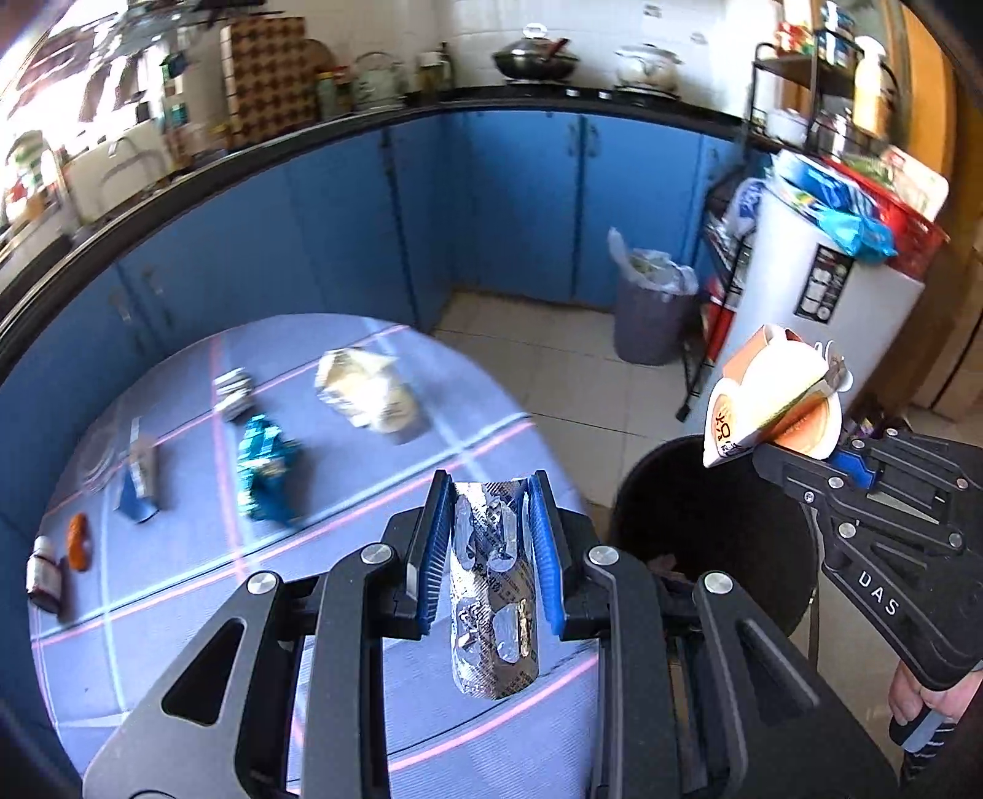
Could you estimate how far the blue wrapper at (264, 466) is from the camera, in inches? 8.4 in
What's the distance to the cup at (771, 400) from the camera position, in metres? 0.113 m
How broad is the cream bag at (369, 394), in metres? 0.056 m
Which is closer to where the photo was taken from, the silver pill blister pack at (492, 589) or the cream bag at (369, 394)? the silver pill blister pack
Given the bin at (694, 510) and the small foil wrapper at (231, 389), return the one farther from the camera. the bin
